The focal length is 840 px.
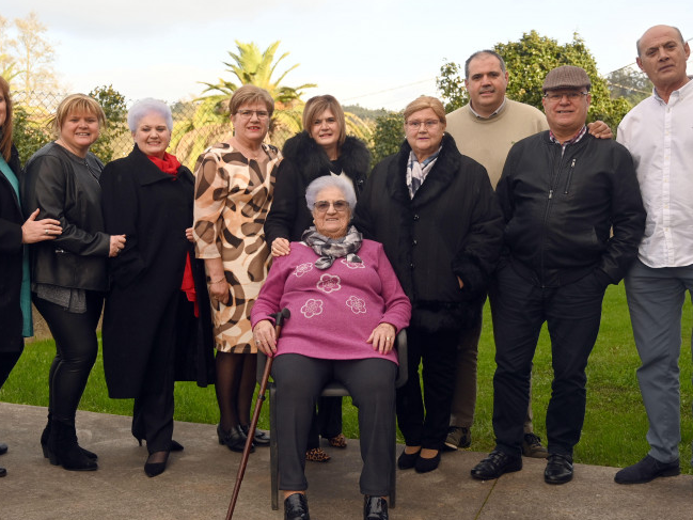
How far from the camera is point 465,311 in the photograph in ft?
13.3

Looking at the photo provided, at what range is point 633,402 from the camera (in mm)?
5719

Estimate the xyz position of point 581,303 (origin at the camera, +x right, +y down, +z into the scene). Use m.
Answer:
(1.09, 0.20, 3.90)

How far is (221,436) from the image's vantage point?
4.62 m

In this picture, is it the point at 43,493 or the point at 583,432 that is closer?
the point at 43,493

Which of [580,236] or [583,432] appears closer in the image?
[580,236]

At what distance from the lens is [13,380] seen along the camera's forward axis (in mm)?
6369

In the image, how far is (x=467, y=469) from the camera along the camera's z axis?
4142 mm

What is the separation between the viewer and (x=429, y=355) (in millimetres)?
4119

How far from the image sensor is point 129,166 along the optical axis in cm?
415

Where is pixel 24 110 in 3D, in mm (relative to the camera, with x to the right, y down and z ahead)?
(-3400, -1576, 8789)

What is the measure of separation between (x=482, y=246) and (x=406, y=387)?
0.80m

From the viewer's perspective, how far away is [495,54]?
4534 mm

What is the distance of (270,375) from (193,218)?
995 millimetres

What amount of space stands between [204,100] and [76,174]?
2000 cm

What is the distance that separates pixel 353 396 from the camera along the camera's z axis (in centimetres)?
354

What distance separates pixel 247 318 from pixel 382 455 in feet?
4.03

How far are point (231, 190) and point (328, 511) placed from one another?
65.4 inches

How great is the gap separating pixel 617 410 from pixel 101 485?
3296 millimetres

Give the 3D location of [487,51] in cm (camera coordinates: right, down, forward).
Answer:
(76, -113, 454)

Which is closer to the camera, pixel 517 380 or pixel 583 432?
pixel 517 380
